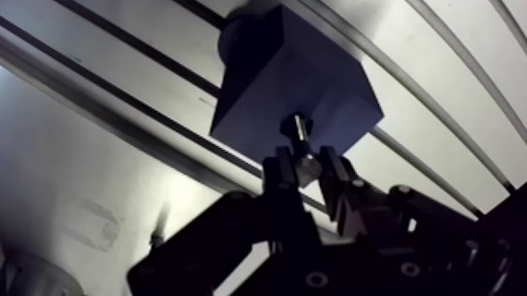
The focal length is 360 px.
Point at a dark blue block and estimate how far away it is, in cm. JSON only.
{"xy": [292, 74], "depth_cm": 18.2}
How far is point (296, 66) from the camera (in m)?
0.180
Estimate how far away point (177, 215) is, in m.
0.350
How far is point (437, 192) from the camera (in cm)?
32.2
